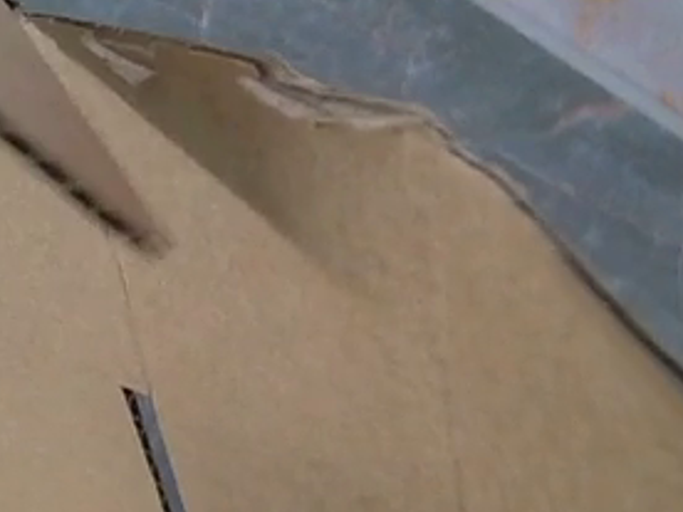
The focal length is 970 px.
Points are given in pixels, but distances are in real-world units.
The spot at (x=236, y=13) lies at a distance from the spot at (x=550, y=53) of about 6.1in.
The spot at (x=421, y=75) lies at a distance from the spot at (x=426, y=112) of about 0.9in.
The spot at (x=221, y=8) lies at a distance from the spot at (x=511, y=147) of about 6.5in.
In camera coordinates, the spot at (x=511, y=147) has a depth of 17.4in.
The camera sees the spot at (x=421, y=75) at a depth of 18.5in.
The spot at (x=236, y=13) sits 19.6in from the camera.
The spot at (x=426, y=112) appears at a camera distance of 17.9in.
